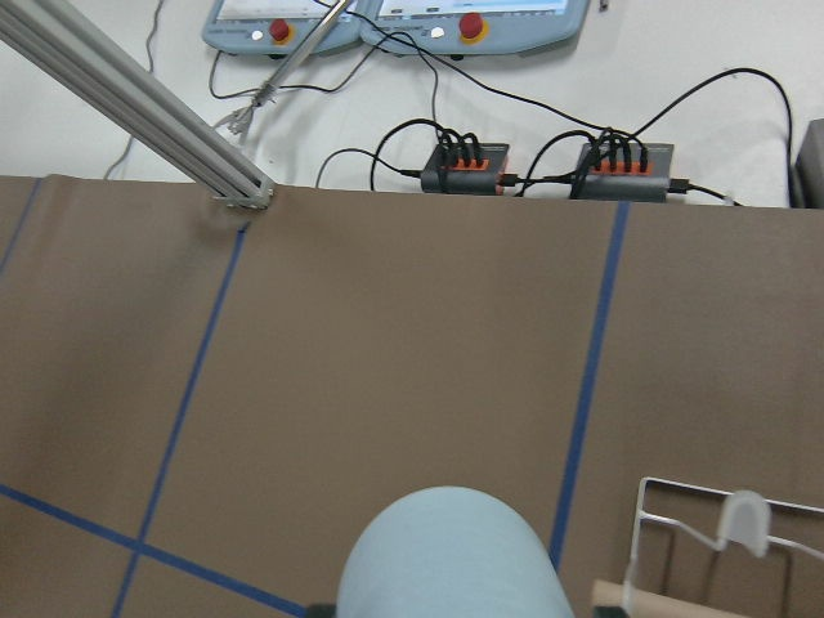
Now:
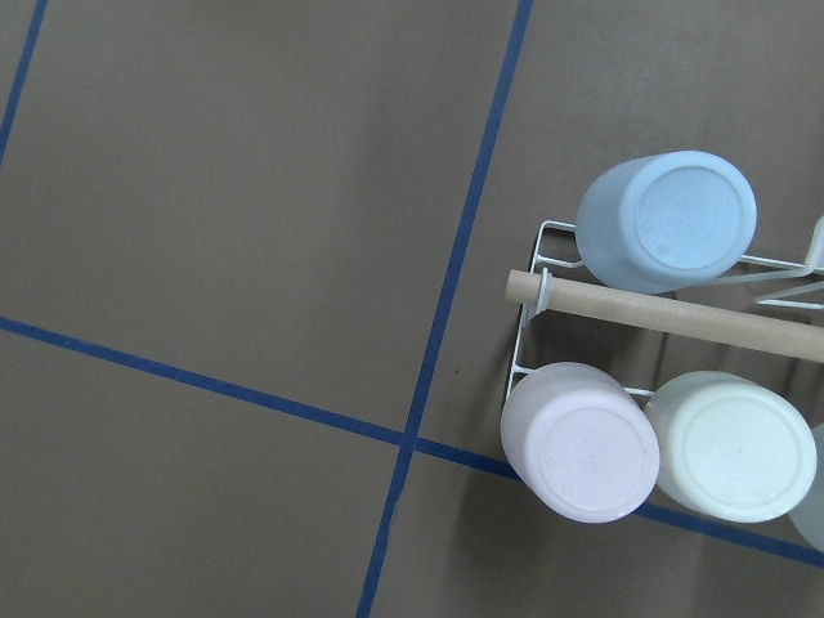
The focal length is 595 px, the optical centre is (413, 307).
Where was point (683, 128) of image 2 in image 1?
[775, 382]
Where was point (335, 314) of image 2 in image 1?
hidden
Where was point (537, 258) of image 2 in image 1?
[640, 514]
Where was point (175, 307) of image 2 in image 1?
[315, 548]
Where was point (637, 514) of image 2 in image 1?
out of view
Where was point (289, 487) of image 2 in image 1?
out of view
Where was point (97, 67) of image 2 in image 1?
[261, 339]
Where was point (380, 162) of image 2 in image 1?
[489, 417]
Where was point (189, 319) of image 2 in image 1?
[326, 560]
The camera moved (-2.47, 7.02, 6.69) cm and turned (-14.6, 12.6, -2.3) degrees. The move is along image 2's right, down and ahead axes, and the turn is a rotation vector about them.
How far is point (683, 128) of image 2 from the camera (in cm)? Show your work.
Same point in image 1: (775, 382)
Lens distortion: small
Corrected for the turn = (775, 382) rotated by (14.6, -12.6, 2.3) degrees = (614, 240)
Disparity in y = 240 - 128 = 112 px
Pixels from centre = 240 - 307 = -67 px
Depth = (focal length × move down - pixels from centre × move ahead) / disparity = (595 × 7.02 - (-67) × 6.69) / 112 = (4176.9 - (-448.23)) / 112 = 4625.13 / 112 = 41.3 cm
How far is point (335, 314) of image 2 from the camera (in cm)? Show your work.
Same point in image 1: hidden, so can't triangulate
Depth ≈ 43.9 cm
